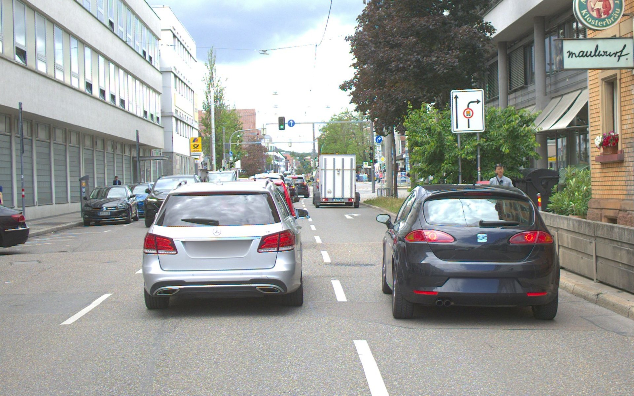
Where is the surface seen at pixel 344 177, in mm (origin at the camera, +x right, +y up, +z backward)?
(1368, 775, -52111)

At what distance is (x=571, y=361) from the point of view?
9471mm

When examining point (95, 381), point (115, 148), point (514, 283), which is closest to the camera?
point (95, 381)

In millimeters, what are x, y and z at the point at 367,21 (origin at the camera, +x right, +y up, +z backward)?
(1903, 6184, -40931)

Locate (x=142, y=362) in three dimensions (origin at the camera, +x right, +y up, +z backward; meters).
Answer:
(-1.42, -1.38, -9.34)

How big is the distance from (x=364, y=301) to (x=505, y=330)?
9.37 feet

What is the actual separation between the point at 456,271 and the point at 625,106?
1013 centimetres

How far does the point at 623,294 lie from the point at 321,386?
6.30 metres

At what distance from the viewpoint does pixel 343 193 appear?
52.1m

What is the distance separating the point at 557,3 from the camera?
38.8 m

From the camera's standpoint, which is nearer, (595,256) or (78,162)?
(595,256)

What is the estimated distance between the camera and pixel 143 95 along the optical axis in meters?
68.8

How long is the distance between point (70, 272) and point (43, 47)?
2470 centimetres

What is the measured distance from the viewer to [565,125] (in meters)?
42.0

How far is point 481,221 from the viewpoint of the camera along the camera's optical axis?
452 inches

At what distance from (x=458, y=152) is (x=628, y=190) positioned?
1173 centimetres

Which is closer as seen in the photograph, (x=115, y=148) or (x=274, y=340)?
(x=274, y=340)

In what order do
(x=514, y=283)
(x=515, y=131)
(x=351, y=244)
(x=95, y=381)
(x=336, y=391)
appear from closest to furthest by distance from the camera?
1. (x=336, y=391)
2. (x=95, y=381)
3. (x=514, y=283)
4. (x=351, y=244)
5. (x=515, y=131)

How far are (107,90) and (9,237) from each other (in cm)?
3160

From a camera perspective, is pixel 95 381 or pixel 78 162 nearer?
pixel 95 381

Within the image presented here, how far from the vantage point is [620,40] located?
18202 mm

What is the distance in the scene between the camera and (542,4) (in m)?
40.1

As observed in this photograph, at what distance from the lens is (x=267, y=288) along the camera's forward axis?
12.1 meters
